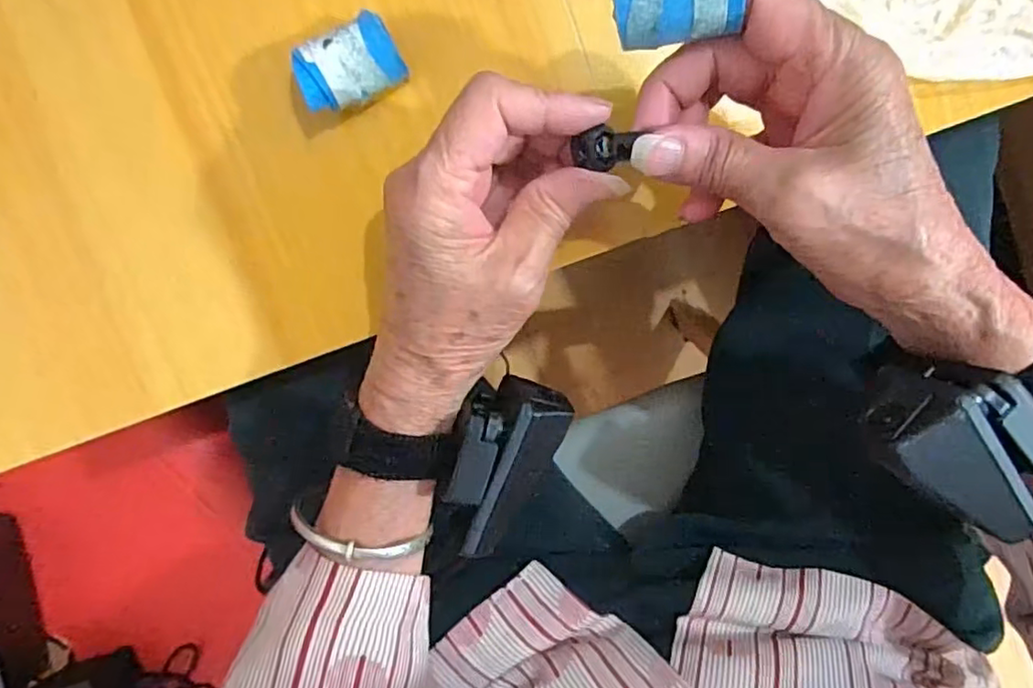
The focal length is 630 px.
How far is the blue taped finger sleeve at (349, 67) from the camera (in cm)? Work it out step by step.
Edges: (300, 94), (395, 42)
Physical size ≈ 4.3 cm
Size in the image = √((395 - 300)² + (94 - 42)²) = 108 px
Distance = focal length · physical size / size in the image = 630 · 4.3 / 108 = 25.1 cm
